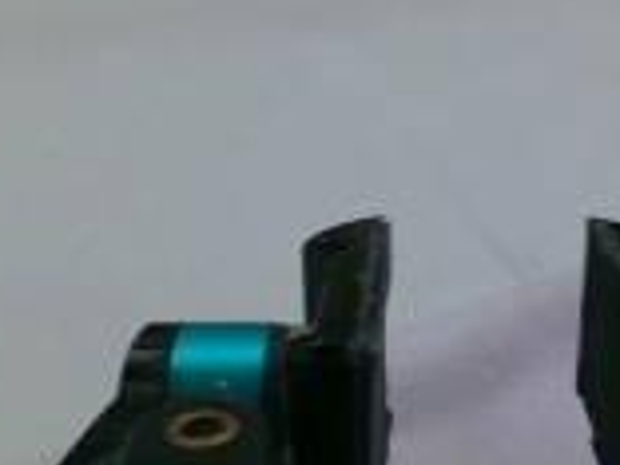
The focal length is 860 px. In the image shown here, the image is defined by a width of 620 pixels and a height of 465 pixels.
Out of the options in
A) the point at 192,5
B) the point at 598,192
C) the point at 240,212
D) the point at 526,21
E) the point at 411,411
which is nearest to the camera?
the point at 411,411

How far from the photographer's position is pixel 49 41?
216 mm

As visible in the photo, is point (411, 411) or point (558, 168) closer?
point (411, 411)

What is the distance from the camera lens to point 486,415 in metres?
0.157

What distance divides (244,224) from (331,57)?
72mm

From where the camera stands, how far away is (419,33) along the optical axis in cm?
25.2

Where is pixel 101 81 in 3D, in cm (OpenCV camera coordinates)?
(-4.8, -3.5, 20.8)

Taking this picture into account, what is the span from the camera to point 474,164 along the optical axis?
0.212 metres

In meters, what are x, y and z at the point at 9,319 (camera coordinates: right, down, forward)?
(-0.051, 0.015, 0.155)

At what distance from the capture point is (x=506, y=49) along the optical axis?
0.256 m

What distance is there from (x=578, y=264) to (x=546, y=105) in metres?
0.063

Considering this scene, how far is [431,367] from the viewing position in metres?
0.162

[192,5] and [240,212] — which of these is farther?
[192,5]

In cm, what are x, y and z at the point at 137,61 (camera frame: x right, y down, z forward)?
(-4.1, -4.2, 21.7)

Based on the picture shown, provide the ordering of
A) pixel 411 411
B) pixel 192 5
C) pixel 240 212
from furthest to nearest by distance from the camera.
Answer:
pixel 192 5 → pixel 240 212 → pixel 411 411

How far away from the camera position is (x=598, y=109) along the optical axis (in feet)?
0.792

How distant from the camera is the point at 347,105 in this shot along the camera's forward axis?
0.719ft

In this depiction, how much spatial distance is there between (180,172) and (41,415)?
0.065 metres

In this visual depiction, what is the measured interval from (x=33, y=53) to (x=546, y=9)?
16.2cm

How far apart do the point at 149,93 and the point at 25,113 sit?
28mm

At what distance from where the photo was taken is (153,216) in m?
0.179

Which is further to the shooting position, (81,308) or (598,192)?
(598,192)
